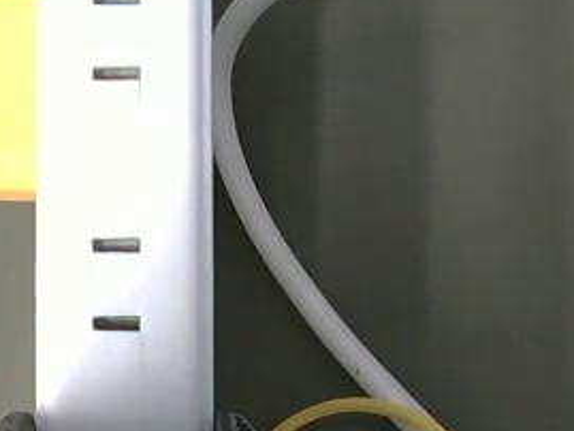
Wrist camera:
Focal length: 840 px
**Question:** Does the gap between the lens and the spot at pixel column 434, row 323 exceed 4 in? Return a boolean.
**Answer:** true

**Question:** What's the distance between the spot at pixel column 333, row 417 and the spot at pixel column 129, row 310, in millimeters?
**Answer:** Close to 67 mm.

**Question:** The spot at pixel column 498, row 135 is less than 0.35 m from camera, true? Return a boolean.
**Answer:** true

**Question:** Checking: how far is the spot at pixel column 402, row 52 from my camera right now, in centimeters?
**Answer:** Roughly 19.0 cm from the viewpoint.

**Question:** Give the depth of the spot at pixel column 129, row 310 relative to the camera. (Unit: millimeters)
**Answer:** Maybe 137 mm.

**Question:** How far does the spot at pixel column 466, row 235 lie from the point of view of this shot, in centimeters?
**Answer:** Approximately 17.7 cm.

